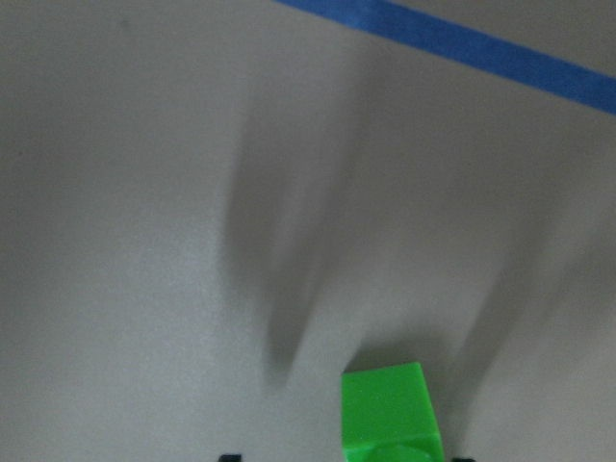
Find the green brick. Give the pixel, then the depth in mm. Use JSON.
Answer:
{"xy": [391, 409], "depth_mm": 155}

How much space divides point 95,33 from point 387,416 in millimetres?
161

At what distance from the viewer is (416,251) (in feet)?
0.53

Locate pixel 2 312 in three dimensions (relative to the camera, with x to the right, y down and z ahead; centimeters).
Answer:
(-12.4, 3.3, 17.9)

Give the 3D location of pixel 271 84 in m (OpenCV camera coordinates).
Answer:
(-0.012, -0.048, 0.147)

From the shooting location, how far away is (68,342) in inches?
7.08

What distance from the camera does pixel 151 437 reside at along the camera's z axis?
0.628 feet

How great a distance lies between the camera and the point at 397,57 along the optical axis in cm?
14.2

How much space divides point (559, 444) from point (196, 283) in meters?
0.16

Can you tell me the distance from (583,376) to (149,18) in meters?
0.20

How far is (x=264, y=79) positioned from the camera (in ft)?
0.48

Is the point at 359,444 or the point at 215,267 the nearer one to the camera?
the point at 359,444

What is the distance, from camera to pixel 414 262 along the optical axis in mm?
163

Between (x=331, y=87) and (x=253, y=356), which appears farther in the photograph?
(x=253, y=356)

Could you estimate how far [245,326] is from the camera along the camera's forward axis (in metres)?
0.17

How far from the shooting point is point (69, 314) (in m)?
0.18

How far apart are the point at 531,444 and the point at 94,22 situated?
227 millimetres
